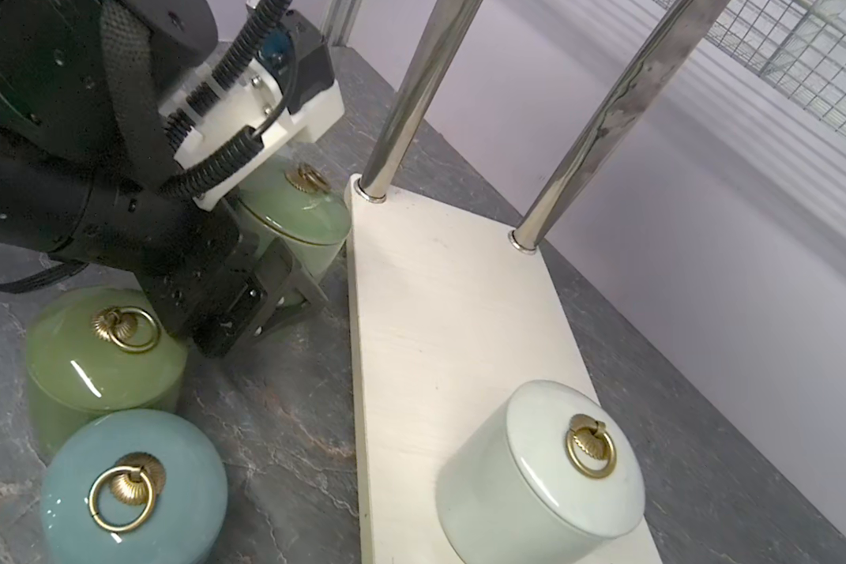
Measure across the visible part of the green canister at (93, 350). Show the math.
True size ≈ 5.9 cm
Edges: (71, 292), (117, 410)
Apparent size = √((117 - 71)² + (410 - 292)²) = 127 px
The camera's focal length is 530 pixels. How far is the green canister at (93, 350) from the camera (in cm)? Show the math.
Distance = focal length × true size / apparent size = 530 × 5.9 / 127 = 24.6 cm
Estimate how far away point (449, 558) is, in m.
0.284
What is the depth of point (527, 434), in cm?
23.9
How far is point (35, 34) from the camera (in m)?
0.141
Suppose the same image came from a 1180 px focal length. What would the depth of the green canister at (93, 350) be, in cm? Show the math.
Distance = focal length × true size / apparent size = 1180 × 5.9 / 127 = 54.8 cm
